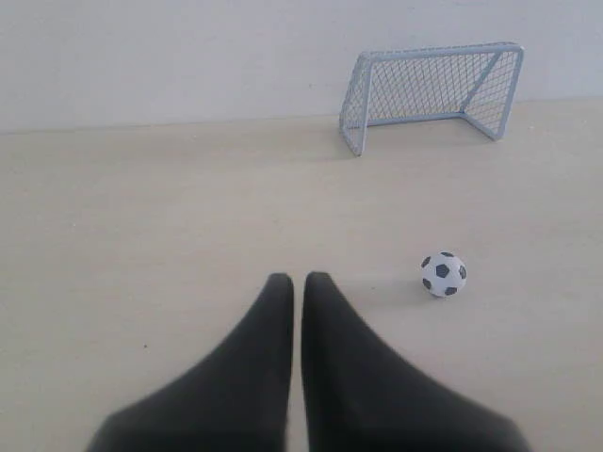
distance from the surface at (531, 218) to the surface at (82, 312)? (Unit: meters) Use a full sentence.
The surface at (82, 312) lies at a distance from the surface at (531, 218) of about 0.420 m.
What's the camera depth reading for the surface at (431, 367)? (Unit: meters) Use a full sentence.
Looking through the camera, the surface at (431, 367) is about 0.318 m away.
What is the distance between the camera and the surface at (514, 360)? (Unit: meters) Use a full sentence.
Looking through the camera, the surface at (514, 360) is about 0.324 m away.
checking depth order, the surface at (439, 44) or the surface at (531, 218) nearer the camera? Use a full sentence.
Comparing the surface at (439, 44) and the surface at (531, 218), the smaller distance from the camera belongs to the surface at (531, 218).
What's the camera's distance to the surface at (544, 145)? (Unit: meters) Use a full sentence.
Measured from the camera, the surface at (544, 145) is 0.612 m away.
